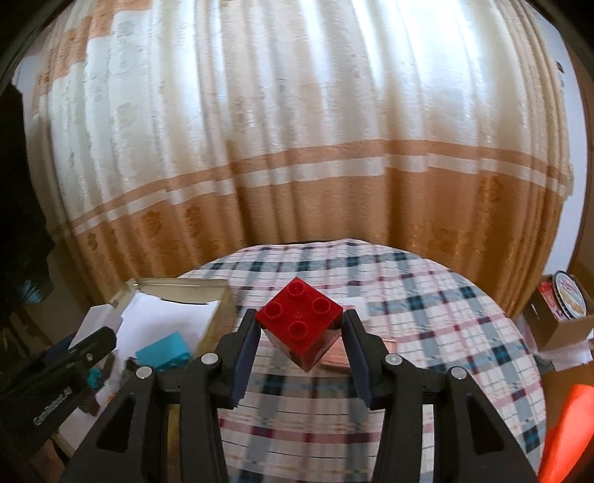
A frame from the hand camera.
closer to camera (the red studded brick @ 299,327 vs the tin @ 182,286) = red studded brick
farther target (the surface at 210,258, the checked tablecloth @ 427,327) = surface at 210,258
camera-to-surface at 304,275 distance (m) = 0.359
